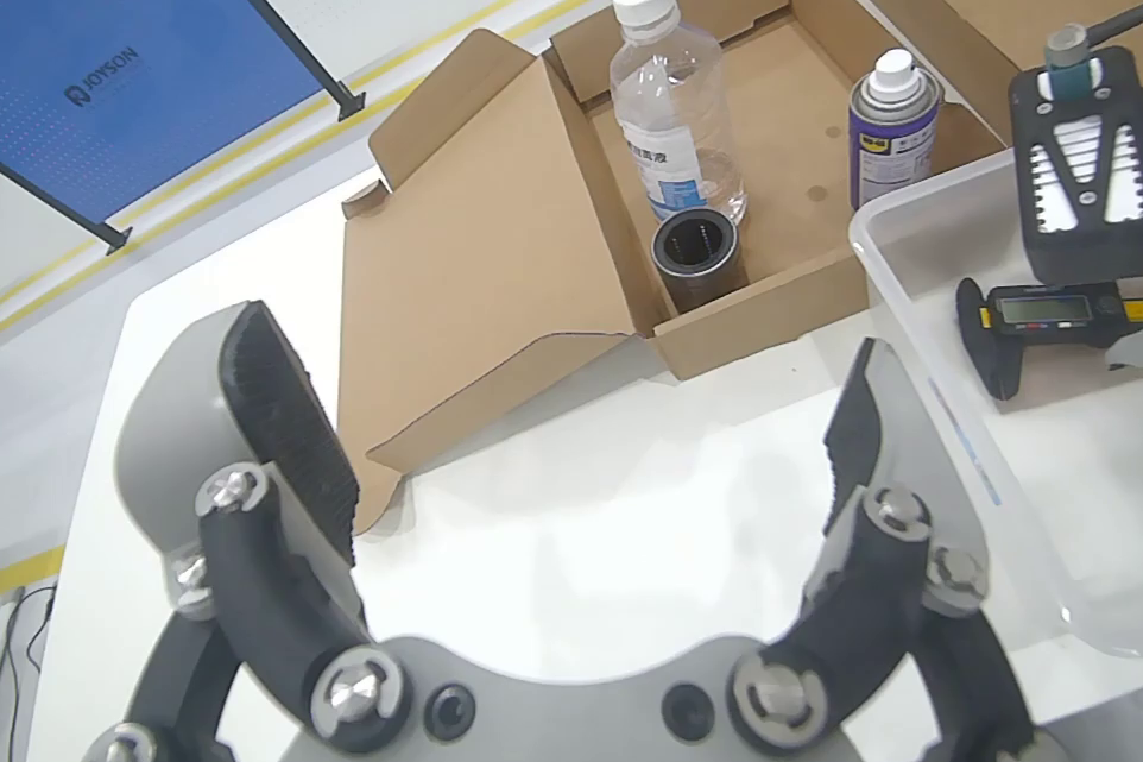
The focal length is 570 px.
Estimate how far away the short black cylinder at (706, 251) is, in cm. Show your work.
True span: about 4.9 cm
Endpoints: (658, 272), (738, 238)
Span in the image = sqrt((738 - 658)^2 + (272 - 238)^2) = 87 px
Depth = focal length * true span / span in the image = 570 * 4.9 / 87 = 32.1 cm
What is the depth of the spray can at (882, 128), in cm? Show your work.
True span: about 4.3 cm
Endpoints: (850, 127), (935, 131)
Span in the image = sqrt((935 - 850)^2 + (131 - 127)^2) = 85 px
Depth = focal length * true span / span in the image = 570 * 4.3 / 85 = 28.8 cm
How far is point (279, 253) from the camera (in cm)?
62.4
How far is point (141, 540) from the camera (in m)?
0.491
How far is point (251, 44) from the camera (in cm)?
228.5
